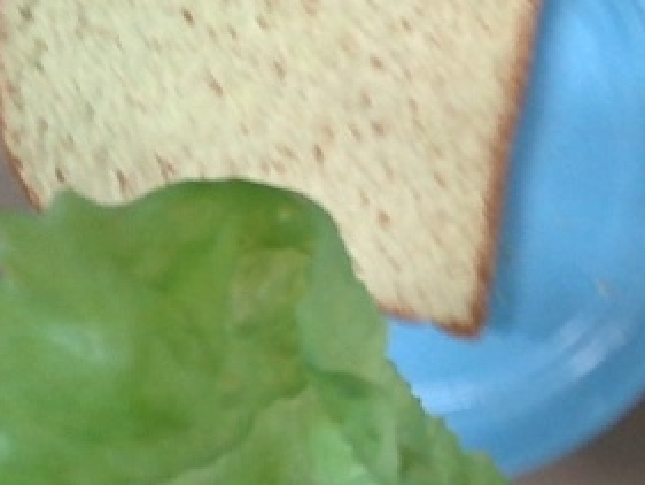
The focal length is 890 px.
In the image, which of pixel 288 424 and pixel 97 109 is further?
pixel 97 109

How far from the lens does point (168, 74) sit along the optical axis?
23.8 centimetres

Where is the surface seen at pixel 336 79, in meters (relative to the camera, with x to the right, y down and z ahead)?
(0.004, -0.042, 0.230)

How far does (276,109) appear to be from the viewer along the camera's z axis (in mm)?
235

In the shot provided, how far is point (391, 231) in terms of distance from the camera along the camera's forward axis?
24.0 centimetres

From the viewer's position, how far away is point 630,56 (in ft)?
0.727

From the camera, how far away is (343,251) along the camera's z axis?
0.150m

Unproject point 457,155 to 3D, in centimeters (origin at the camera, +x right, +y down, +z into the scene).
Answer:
(3.6, -2.3, 23.1)

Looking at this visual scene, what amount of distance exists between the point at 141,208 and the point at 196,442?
4.0 cm

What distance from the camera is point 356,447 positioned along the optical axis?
0.146m

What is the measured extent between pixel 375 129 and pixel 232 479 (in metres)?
0.106

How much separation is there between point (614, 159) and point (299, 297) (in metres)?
0.121

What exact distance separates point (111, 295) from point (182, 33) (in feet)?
0.340

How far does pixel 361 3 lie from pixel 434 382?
4.50 inches

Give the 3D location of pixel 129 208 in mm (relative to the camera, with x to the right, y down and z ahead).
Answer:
(-31, -6, 152)

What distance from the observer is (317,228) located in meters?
0.149

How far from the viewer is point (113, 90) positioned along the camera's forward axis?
0.242 meters

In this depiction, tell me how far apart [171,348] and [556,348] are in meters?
0.134

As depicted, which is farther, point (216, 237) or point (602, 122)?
point (602, 122)

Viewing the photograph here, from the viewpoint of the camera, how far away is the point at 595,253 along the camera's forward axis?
23.9 cm
